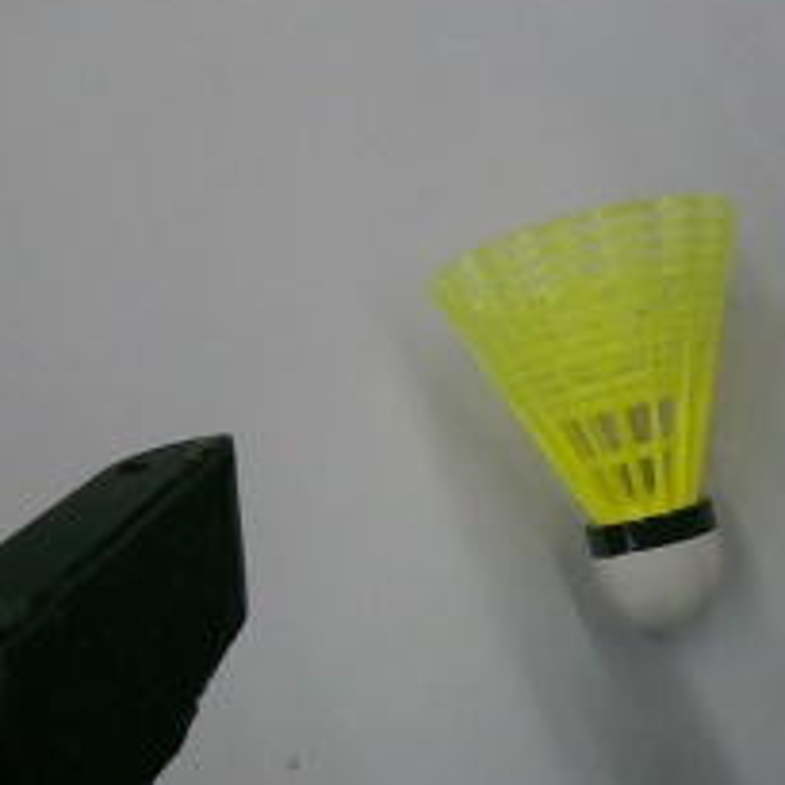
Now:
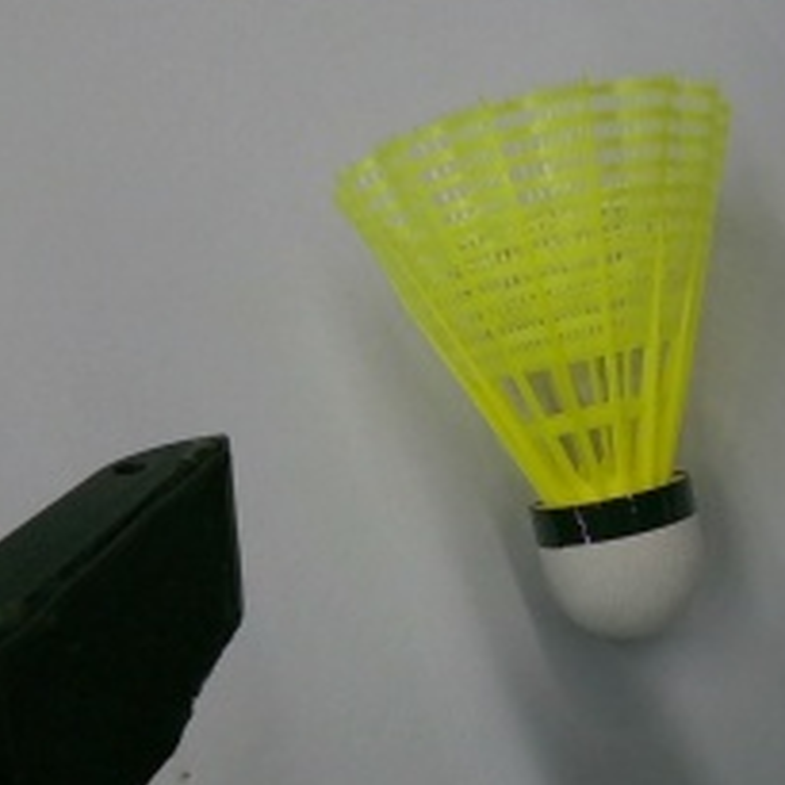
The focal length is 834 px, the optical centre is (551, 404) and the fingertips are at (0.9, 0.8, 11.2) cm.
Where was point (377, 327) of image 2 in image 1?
[444, 385]
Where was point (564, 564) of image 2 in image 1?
[613, 571]
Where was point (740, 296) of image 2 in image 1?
[743, 358]
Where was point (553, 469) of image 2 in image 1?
[606, 493]
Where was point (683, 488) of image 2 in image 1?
[708, 507]
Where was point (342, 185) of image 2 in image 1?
[444, 277]
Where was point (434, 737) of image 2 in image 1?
[503, 722]
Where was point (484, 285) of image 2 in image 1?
[557, 350]
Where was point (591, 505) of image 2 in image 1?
[636, 522]
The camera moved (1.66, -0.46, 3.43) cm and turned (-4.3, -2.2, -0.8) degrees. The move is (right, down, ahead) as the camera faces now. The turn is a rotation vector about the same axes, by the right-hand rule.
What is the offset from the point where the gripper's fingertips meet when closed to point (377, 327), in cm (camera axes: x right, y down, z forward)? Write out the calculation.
Match in image 1: (444, 385)
Lens distortion: small
Corrected for the turn = (444, 385) rotated by (4.3, 2.2, 0.8) degrees = (477, 321)
Disparity in x = 477 − 377 = 100 px
Pixels from centre = 477 − 551 = -74 px
Depth = (focal length × move right − pixels from centre × move ahead) / disparity = (834 × 1.66 − (-74) × 3.43) / 100 = (1384.44 − (-253.82)) / 100 = 1638.26 / 100 = 16.4 cm
Right of the camera = (x − centre x) × depth / focal length = (377 − 551) × 16.4 / 834 = -3.4 cm
Down from the camera = (y − centre y) × depth / focal length = (327 − 404) × 16.4 / 834 = -1.5 cm
Offset = (right, down, depth) − fingertips = (-3.4, -1.5, 16.4) − (0.9, 0.8, 11.2) = (-4.3, -2.3, 5.2) cm
If I closed now, would that point be between the fingertips? no
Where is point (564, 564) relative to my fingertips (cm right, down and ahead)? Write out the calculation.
Match in image 1: (613, 571)
Lens distortion: small
Corrected for the turn = (613, 571) rotated by (4.3, 2.2, 0.8) degrees = (642, 508)
Disparity in x = 642 − 564 = 78 px
Pixels from centre = 642 − 551 = 91 px
Depth = (focal length × move right − pixels from centre × move ahead) / disparity = (834 × 1.66 − 91 × 3.43) / 78 = (1384.44 − 312.13) / 78 = 1072.31 / 78 = 13.7 cm
Right of the camera = (x − centre x) × depth / focal length = (564 − 551) × 13.7 / 834 = 0.2 cm
Down from the camera = (y − centre y) × depth / focal length = (564 − 404) × 13.7 / 834 = 2.6 cm
Offset = (right, down, depth) − fingertips = (0.2, 2.6, 13.7) − (0.9, 0.8, 11.2) = (-0.7, 1.8, 2.5) cm
If I closed now, would that point be between the fingertips? no
